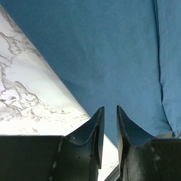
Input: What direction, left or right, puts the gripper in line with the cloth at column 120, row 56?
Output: For the cloth at column 120, row 56, it's right.
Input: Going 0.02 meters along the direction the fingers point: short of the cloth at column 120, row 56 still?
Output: Yes
